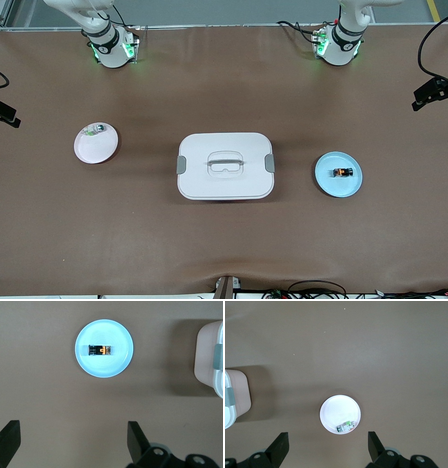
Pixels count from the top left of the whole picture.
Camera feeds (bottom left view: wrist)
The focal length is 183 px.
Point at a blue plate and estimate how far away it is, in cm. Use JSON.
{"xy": [92, 367], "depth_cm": 60.2}
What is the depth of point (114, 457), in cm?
64.2
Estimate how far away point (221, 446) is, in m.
0.638
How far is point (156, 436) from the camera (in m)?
0.633
